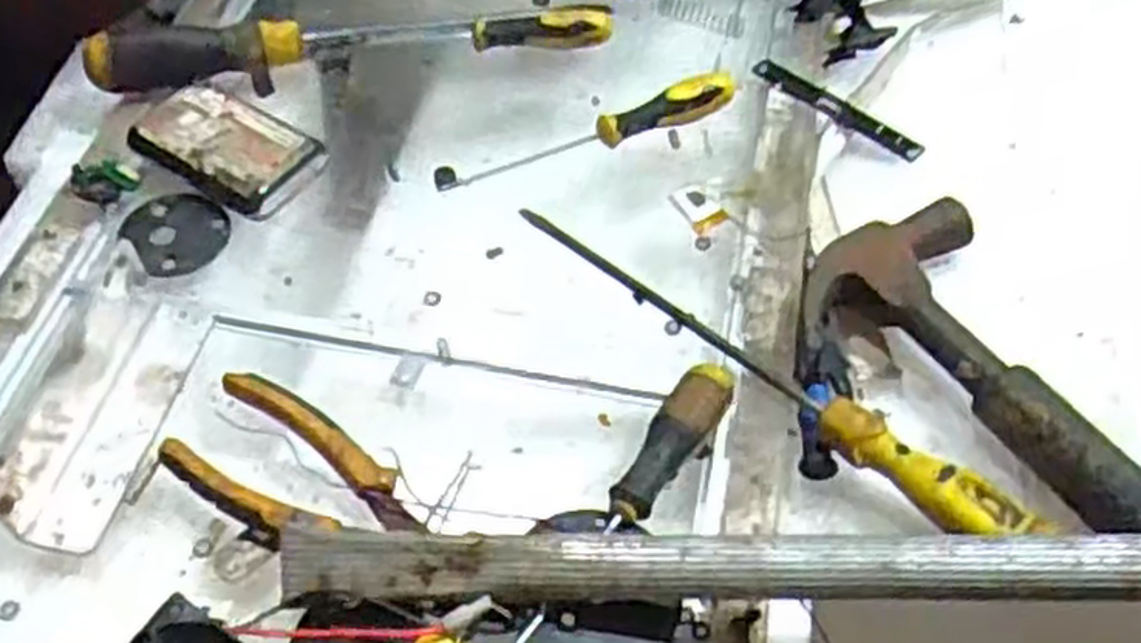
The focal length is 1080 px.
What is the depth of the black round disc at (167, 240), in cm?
57.0
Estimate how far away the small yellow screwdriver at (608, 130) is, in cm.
60.7
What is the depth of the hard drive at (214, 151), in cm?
59.1
